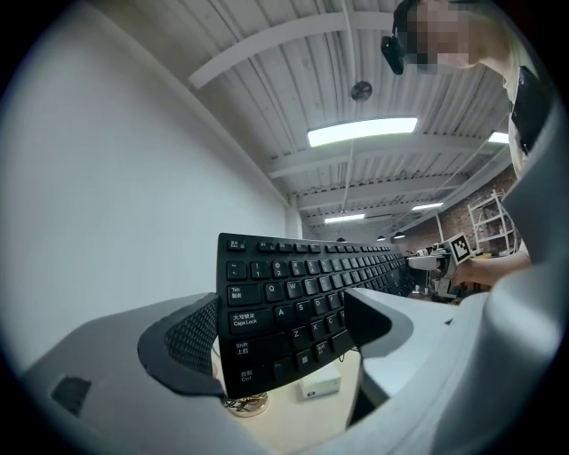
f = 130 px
Tell me if pixel 206,127 is nearer to the camera than 46 cm. No.
Which is the more faraway one, pixel 188,235 or pixel 244,208? Farther: pixel 244,208
Please tell me the depth of pixel 204,244 as seen from the camera. A rough figure will do. I'd estimate 103 cm.
Check which of pixel 367,115 and pixel 204,175 is farther from the camera. The farther one is pixel 367,115.
Need depth of pixel 339,160 from the camera. A rough figure will do. Its depth is about 188 cm.
